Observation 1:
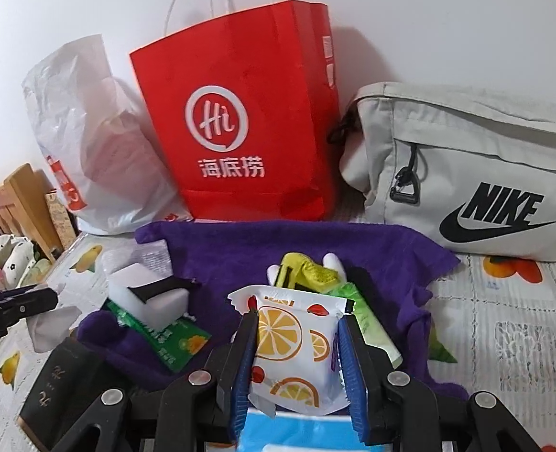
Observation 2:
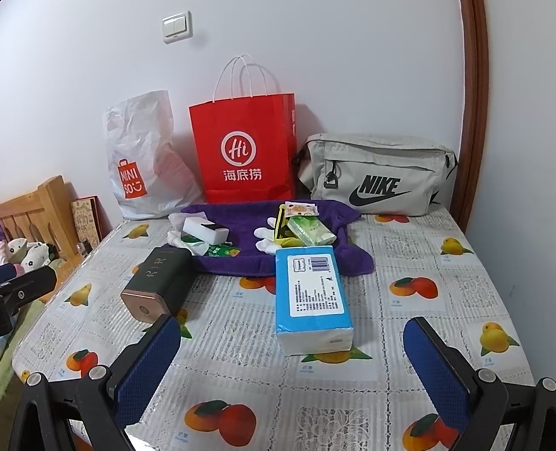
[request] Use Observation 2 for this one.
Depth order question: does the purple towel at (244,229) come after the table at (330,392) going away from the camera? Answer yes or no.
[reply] yes
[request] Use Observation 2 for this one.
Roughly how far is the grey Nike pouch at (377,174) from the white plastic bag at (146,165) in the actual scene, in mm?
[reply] approximately 532 mm
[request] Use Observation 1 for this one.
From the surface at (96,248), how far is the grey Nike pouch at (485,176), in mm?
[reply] approximately 576 mm
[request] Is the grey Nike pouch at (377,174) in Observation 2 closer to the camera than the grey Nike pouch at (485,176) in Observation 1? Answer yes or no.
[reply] no
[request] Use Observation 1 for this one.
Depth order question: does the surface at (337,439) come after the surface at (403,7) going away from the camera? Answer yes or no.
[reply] no
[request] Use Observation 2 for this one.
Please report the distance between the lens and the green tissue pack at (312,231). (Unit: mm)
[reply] approximately 448 mm
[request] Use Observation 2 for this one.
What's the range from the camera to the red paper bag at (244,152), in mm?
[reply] approximately 596 mm
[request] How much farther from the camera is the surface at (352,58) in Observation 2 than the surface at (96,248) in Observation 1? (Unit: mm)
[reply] 104 mm
